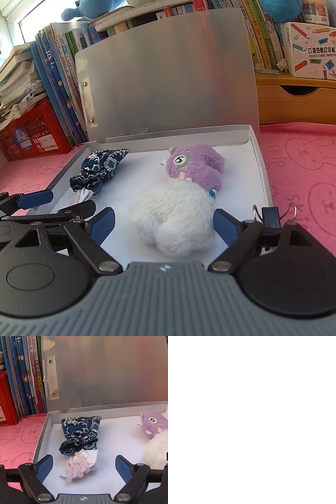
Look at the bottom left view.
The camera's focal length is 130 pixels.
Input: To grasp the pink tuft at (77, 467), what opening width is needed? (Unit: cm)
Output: 3.5
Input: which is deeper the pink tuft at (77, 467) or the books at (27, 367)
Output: books
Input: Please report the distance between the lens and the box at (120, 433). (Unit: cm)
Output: 25.0
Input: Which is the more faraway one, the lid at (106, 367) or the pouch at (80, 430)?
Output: lid
